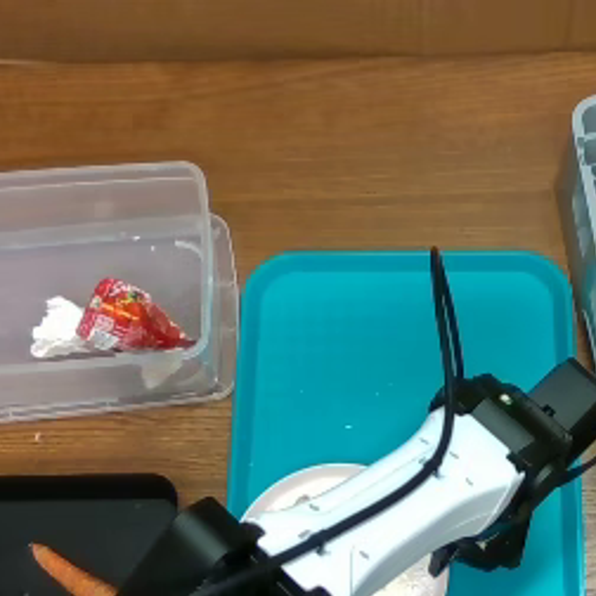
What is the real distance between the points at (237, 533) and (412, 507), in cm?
9.9
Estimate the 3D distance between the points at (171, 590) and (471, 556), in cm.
35.1
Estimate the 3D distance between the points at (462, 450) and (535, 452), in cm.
4.8
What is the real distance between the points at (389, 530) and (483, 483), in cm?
7.7
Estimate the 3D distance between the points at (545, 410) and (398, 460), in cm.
16.6
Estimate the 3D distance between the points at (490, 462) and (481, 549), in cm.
21.5
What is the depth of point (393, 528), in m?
0.52
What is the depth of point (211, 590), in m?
0.51
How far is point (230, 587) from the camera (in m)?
0.50
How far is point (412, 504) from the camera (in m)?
0.54
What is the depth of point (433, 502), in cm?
54.9
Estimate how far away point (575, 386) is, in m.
0.71
